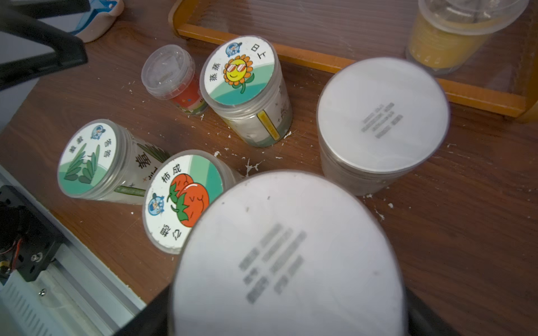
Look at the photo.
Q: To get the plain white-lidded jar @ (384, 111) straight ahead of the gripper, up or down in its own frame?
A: Up
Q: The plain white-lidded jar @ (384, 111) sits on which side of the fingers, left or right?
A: Right
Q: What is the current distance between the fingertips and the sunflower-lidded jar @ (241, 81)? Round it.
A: 17 cm
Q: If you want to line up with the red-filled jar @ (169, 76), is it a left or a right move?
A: Left
